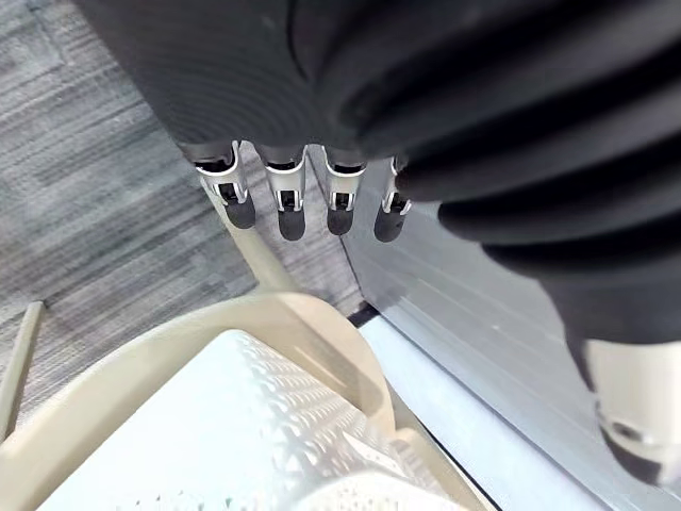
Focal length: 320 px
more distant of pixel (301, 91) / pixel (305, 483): Pixel (305, 483)
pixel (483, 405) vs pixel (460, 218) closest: Pixel (460, 218)
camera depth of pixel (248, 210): 7 inches
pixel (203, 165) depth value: 5 inches
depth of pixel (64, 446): 8 inches
